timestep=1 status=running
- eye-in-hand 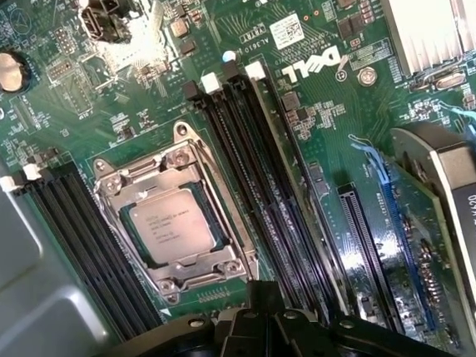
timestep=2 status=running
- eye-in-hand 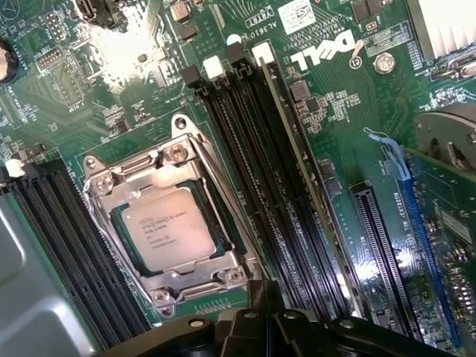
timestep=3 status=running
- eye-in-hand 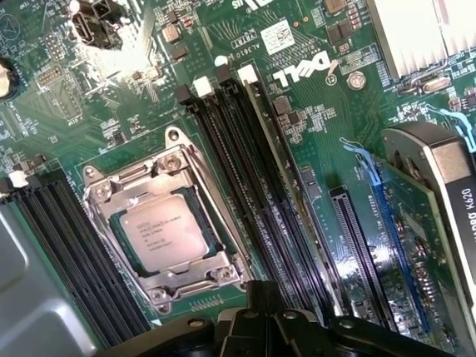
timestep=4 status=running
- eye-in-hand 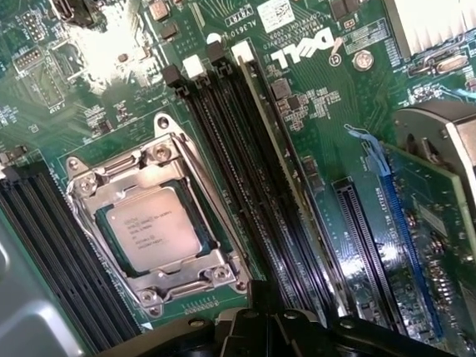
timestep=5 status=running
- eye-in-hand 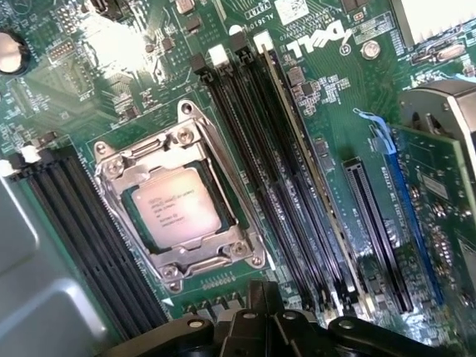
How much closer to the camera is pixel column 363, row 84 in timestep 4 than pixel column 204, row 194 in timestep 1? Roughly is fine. 3 centimeters
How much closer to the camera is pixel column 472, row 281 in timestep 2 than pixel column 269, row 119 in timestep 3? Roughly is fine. 5 centimeters
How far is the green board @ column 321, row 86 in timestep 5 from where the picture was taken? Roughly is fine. ~16 centimeters
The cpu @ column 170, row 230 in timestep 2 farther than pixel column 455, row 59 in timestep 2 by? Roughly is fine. ~4 centimeters
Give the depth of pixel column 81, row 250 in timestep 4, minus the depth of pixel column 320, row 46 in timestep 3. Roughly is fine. 3 centimeters
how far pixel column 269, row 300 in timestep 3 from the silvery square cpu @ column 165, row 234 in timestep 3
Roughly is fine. ~8 centimeters
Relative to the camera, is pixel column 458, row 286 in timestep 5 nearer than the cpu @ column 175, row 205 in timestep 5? yes
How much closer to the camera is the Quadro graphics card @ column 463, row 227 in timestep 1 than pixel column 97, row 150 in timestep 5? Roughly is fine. 9 centimeters
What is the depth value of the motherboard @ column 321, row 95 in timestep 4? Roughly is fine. ~15 centimeters
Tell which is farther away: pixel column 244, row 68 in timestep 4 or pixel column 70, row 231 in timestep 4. pixel column 70, row 231 in timestep 4
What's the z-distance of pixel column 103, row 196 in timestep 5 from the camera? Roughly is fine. ~19 centimeters
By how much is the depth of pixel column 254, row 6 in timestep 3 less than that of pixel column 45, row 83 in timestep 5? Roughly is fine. 3 centimeters
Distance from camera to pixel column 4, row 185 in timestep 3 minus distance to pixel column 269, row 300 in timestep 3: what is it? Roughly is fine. ~5 centimeters
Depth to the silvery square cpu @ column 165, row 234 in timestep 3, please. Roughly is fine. ~18 centimeters
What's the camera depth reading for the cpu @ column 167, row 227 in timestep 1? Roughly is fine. ~18 centimeters
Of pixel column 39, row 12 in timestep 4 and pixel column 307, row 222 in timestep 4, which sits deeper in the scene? pixel column 39, row 12 in timestep 4
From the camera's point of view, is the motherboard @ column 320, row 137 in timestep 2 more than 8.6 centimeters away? yes
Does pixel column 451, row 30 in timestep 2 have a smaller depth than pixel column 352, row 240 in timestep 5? yes
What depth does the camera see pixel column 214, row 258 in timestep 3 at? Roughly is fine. ~18 centimeters
